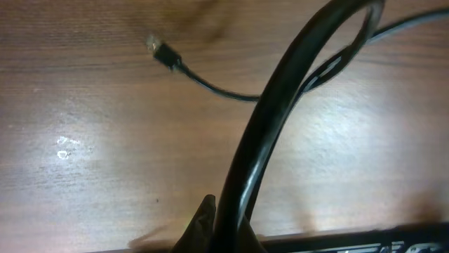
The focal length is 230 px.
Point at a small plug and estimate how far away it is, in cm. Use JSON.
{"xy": [165, 55], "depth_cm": 20.7}
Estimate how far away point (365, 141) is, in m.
0.29
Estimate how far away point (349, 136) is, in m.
0.29
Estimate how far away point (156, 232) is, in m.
0.36
